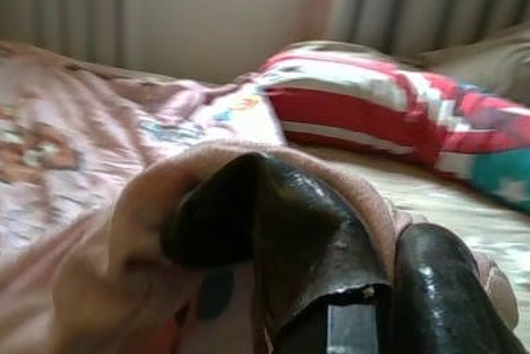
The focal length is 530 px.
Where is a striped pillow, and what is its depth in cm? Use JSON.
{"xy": [456, 128], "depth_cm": 111.0}
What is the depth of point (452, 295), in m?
0.065
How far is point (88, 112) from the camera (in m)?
1.021
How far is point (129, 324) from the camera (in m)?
0.121
